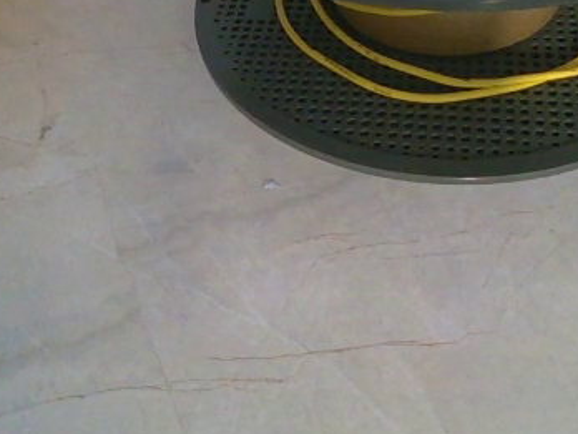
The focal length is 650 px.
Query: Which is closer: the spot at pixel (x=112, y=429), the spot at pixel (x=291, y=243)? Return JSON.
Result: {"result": "spot at pixel (x=112, y=429)"}
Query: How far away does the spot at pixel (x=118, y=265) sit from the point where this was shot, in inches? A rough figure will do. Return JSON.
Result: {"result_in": 8}
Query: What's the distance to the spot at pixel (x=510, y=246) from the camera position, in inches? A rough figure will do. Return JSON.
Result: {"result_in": 7}
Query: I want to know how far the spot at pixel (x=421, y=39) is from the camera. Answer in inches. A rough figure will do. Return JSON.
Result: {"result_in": 9}
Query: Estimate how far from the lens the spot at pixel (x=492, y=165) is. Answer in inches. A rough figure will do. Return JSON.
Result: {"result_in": 8}
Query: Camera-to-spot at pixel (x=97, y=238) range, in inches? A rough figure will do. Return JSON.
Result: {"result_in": 8}
